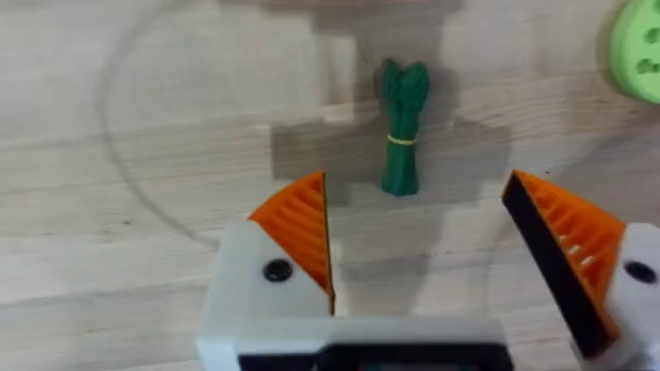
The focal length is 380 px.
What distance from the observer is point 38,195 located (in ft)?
0.993

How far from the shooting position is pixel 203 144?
0.295 meters

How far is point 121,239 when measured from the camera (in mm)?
311

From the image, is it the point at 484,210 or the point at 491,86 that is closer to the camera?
the point at 491,86

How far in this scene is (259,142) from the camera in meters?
0.295

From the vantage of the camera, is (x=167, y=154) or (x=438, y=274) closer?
(x=167, y=154)

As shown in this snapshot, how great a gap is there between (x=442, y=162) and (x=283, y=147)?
0.417ft

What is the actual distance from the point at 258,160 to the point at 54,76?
166 millimetres

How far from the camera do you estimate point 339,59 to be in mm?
282

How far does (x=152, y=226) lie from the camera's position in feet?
1.014

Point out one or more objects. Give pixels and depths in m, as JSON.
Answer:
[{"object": "dark-green vegetable", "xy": [401, 128], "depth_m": 0.272}]

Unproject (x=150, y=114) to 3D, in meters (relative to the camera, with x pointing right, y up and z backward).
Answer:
(-0.137, 0.058, -0.291)

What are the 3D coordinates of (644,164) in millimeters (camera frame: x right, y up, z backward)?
(252, 20, -299)

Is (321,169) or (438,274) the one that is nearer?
(321,169)

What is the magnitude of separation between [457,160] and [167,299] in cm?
27.0

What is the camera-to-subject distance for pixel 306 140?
29.4 centimetres

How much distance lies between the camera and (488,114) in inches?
11.43

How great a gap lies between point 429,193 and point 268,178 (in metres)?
0.130
